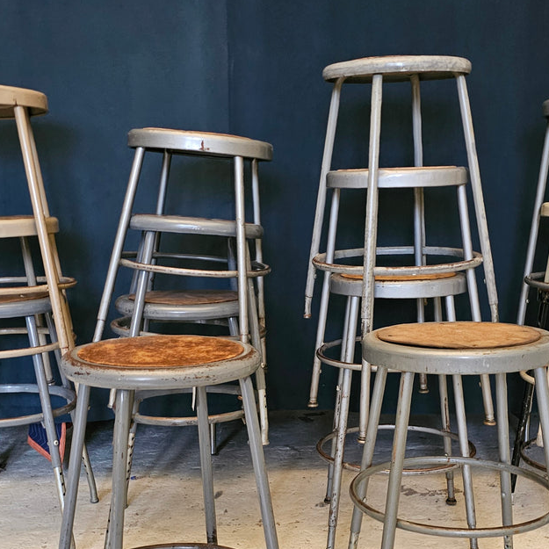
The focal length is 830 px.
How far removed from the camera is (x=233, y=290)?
2.73m

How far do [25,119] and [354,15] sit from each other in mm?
1217

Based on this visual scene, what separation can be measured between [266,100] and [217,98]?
0.17 meters

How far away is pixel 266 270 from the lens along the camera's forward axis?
7.85 ft

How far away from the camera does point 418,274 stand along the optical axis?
6.96 feet

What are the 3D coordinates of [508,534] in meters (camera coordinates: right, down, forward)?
(0.45, 0.50, 1.54)

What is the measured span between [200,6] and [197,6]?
1cm

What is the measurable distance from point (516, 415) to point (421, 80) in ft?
4.42

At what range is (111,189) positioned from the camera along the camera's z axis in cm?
292

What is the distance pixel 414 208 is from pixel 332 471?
3.06 ft

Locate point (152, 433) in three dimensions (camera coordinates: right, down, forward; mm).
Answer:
(-482, 629, 3274)

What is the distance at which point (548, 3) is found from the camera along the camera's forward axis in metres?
2.84

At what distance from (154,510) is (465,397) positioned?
129 cm

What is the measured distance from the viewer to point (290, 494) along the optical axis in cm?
259

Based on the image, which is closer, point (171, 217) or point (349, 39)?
point (171, 217)

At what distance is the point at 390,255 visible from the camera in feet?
9.50

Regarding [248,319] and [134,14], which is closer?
[248,319]

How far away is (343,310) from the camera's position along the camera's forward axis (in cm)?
302

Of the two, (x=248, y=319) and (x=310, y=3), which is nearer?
(x=248, y=319)

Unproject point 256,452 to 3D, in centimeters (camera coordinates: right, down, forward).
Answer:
(-3, 33, 153)

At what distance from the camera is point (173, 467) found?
287 centimetres
